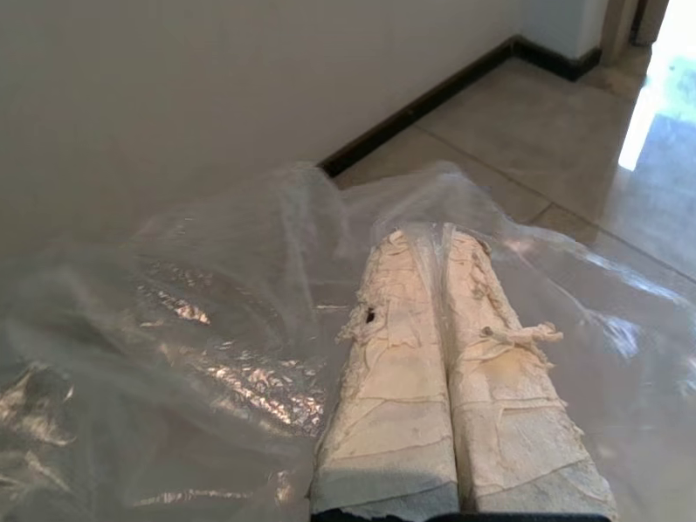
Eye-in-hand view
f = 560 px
- nearest to cam (the spot at pixel (197, 79)|the spot at pixel (600, 28)): spot at pixel (197, 79)
- depth reading for the spot at pixel (693, 113) (cm): 120
- camera-to-spot at pixel (381, 72) distance (cm): 113
- the spot at pixel (620, 443) → the spot at pixel (197, 79) length (cm): 80
- deeper of the spot at pixel (559, 17) and the spot at pixel (645, 302): spot at pixel (559, 17)
- 3D distance between the spot at pixel (600, 28) and the spot at pixel (381, 72) (cm): 57
- the spot at pixel (559, 17) to the spot at pixel (693, 113) straight line (cm): 37
